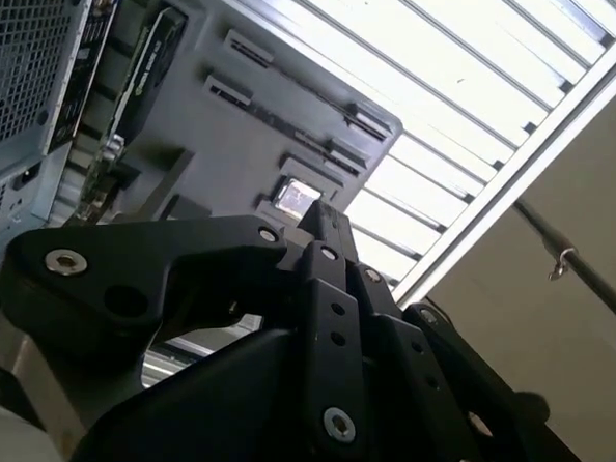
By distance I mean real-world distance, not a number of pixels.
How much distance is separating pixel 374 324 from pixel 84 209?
0.272m

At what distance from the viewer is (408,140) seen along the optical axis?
1.179 feet

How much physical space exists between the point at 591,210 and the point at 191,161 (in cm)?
135.0

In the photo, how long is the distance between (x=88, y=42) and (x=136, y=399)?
0.298 metres

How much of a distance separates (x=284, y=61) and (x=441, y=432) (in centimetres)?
30.1

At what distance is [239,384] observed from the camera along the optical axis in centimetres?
7.0

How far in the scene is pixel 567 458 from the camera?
8.0 cm

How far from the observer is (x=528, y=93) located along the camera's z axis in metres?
0.339

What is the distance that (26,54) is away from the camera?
0.221 m

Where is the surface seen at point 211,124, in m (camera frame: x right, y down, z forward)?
(-0.080, -0.088, 0.342)

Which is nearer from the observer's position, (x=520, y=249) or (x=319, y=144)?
(x=319, y=144)

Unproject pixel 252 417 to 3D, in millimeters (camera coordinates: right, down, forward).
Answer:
(-9, 30, 65)

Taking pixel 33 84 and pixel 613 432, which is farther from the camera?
pixel 613 432

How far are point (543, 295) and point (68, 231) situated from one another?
5.545 feet

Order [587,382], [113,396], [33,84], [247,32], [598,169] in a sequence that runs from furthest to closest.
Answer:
1. [587,382]
2. [598,169]
3. [247,32]
4. [33,84]
5. [113,396]

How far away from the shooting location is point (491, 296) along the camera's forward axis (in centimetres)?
148.0

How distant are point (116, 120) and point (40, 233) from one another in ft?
0.724

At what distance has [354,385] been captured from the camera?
0.235 ft

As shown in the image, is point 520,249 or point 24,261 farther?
point 520,249

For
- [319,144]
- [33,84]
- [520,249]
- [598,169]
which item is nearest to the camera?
[33,84]

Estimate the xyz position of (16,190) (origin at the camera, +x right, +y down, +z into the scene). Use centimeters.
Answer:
(-23.0, -3.2, 32.3)

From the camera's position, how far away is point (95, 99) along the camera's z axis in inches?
13.33

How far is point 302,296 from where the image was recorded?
9.7 cm
